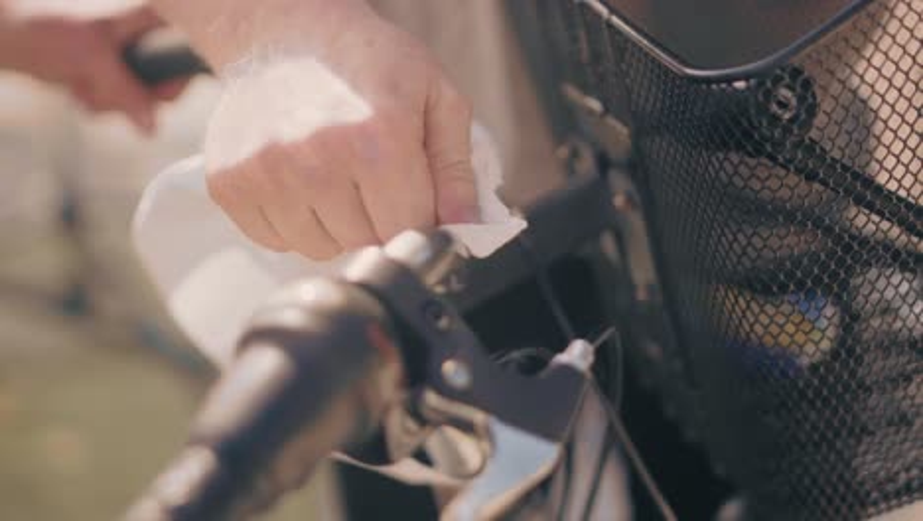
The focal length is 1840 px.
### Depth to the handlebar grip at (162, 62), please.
About 1080 millimetres from the camera.

